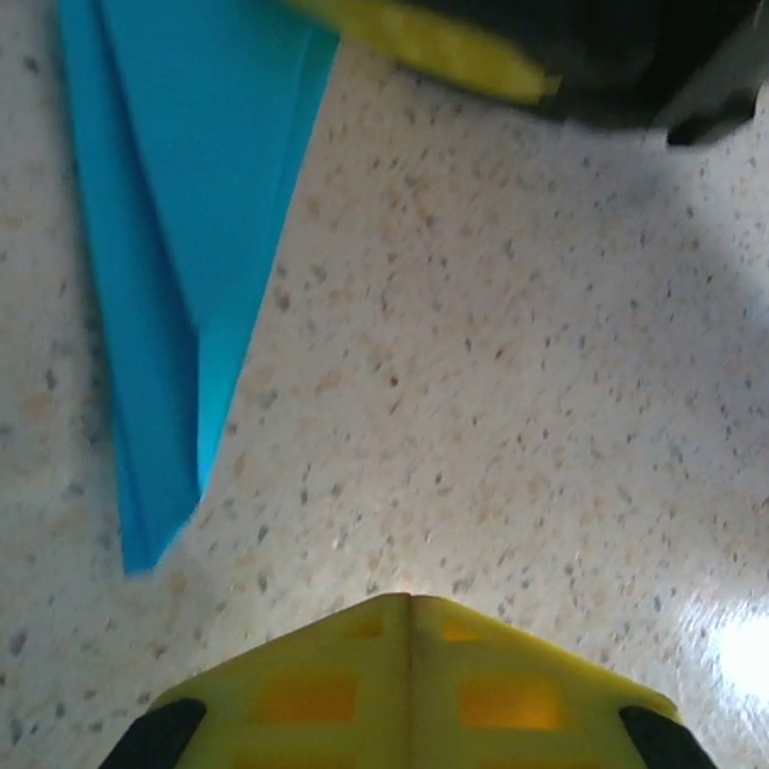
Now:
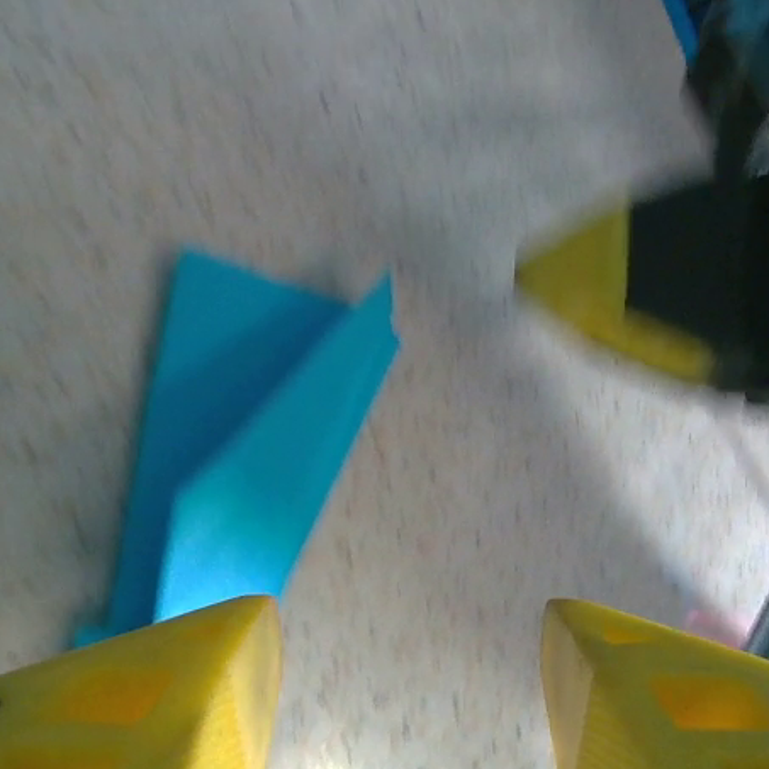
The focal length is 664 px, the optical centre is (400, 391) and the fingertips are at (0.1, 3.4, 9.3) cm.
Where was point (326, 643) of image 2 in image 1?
[372, 508]
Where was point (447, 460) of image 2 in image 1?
[528, 232]
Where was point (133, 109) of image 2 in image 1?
out of view
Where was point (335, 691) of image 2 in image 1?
[390, 574]
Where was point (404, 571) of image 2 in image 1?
[481, 394]
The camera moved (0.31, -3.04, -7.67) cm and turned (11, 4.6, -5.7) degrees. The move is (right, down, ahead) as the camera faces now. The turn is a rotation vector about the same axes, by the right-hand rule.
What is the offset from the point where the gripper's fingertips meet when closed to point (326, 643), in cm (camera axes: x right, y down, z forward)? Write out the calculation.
Match in image 1: (372, 508)
Lens distortion: small
With the camera's turn undone = (372, 508) rotated by (-11, -4.6, 5.7) degrees = (296, 641)
Disparity in x = 296 − 326 = -30 px
Pixels from centre = 296 − 400 = -104 px
Depth = (focal length × move right − pixels from centre × move ahead) ÷ disparity = (664 × 0.31 − (-104) × (-7.67)) ÷ (-30) = (205.84 − 797.68) ÷ (-30) = -591.84 ÷ (-30) = 19.7 cm
Right of the camera = (x − centre x) × depth ÷ focal length = (326 − 400) × 19.7 ÷ 664 = -2.2 cm
Down from the camera = (y − centre y) × depth ÷ focal length = (643 − 391) × 19.7 ÷ 664 = 7.5 cm
From the fingertips = (right, down, depth) − fingertips = (-2.2, 7.5, 19.7) − (0.1, 3.4, 9.3) = (-2.3, 4.1, 10.4) cm
If I closed now, would that point be between the fingertips? no
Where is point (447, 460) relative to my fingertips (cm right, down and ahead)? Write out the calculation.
Match in image 1: (528, 232)
Lens distortion: small
With the camera's turn undone = (528, 232) rotated by (-11, -4.6, 5.7) degrees = (479, 374)
Disparity in y = 374 − 460 = -86 px
Pixels from centre = 374 − 391 = -17 px
Depth = (focal length × move down − pixels from centre × move ahead) ÷ disparity = (664 × (-3.04) − (-17) × (-7.67)) ÷ (-86) = (-2018.56 − 130.39) ÷ (-86) = -2148.95 ÷ (-86) = 25.0 cm
Right of the camera = (x − centre x) × depth ÷ focal length = (447 − 400) × 25.0 ÷ 664 = 1.8 cm
Down from the camera = (y − centre y) × depth ÷ focal length = (460 − 391) × 25.0 ÷ 664 = 2.6 cm
From the fingertips = (right, down, depth) − fingertips = (1.8, 2.6, 25.0) − (0.1, 3.4, 9.3) = (1.7, -0.8, 15.7) cm
If I closed now, would that point be between the fingertips? no
